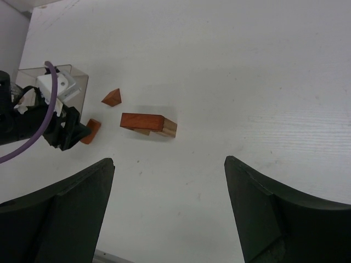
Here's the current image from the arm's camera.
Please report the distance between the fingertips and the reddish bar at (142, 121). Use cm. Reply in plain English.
Distance from the fingertips to the reddish bar at (142, 121): 27.0 cm.

